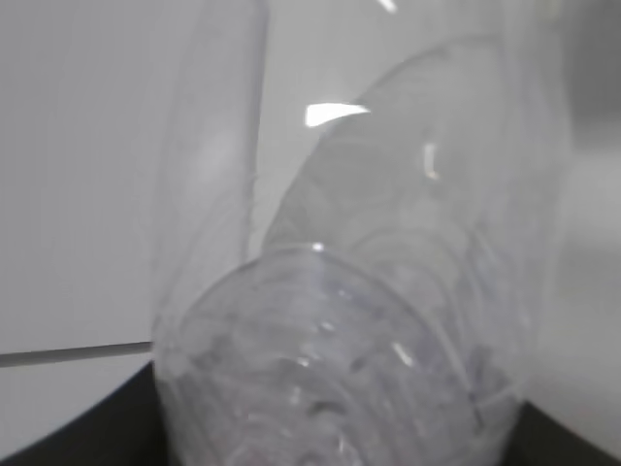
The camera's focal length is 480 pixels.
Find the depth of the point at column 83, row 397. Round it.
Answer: roughly 13 inches
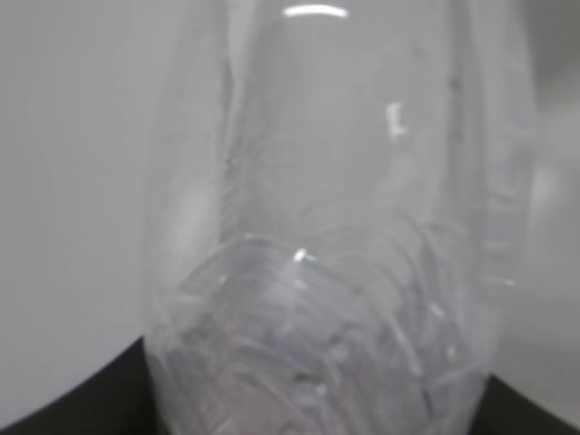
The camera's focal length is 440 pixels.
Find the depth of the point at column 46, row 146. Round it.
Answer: roughly 13 inches
